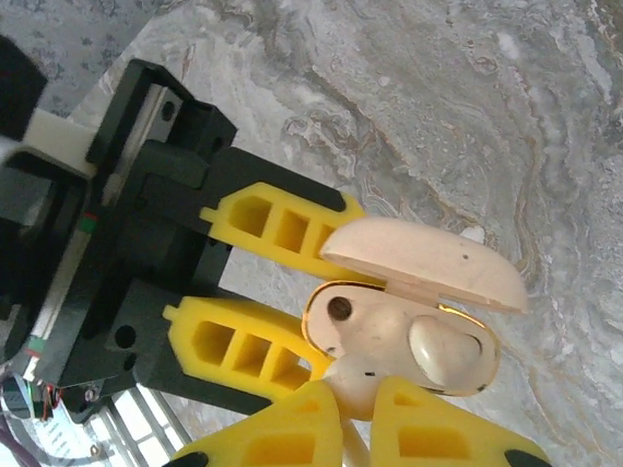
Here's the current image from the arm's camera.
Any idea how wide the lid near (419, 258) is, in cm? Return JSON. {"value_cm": 1.5}
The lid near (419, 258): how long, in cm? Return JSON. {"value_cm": 4.8}
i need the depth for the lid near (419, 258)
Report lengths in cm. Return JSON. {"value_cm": 9.8}
